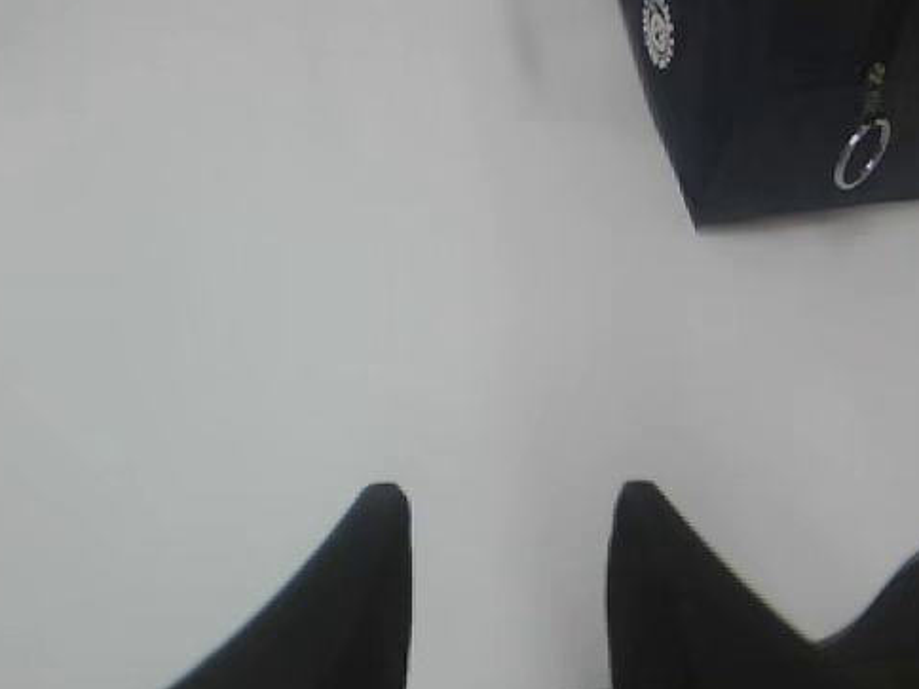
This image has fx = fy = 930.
### Ignoring left-right and up-down, how far ahead of the fingers along the approach axis is the small round white logo at (656,27)? A rough figure will do.
24 cm in the pointing direction.

### How far sideways must you move the gripper to be aligned with the small round white logo at (656,27)? A rough figure will do.
That's 5 cm right.

### Is the small round white logo at (656,27) higher or lower than the gripper's aim point in the wrist camera, and by what distance? A rough figure will do.
The small round white logo at (656,27) is 4 cm up.

